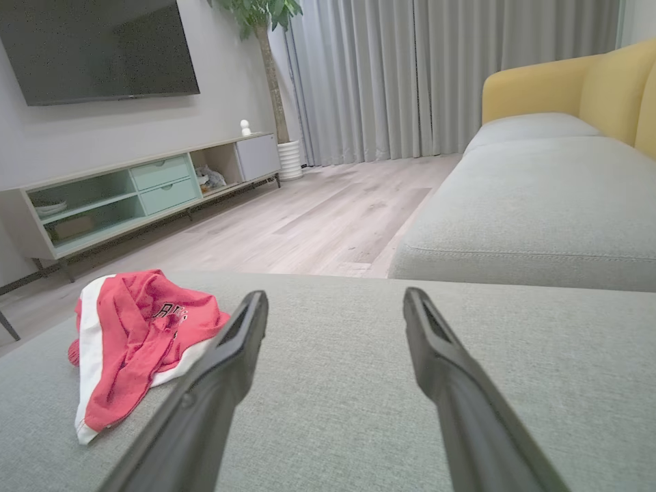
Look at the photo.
[request] What distance separates the surface at column 449, row 114 from the garment at column 132, row 342?
[reply] 352.1 cm
[request] quick q: the surface at column 260, row 184 farther from cam than the garment at column 132, row 342?
[reply] yes
[request] Checking: how far is the surface at column 83, row 346 from my camera right now?
[reply] 32.1 cm
[request] Compare the depth of the surface at column 620, row 378 and the surface at column 404, row 119. Which is farther?
[reply] the surface at column 404, row 119
[request] Tell me which of the surface at column 100, row 93 and the surface at column 449, row 114 is more distant from the lens.
[reply] the surface at column 449, row 114
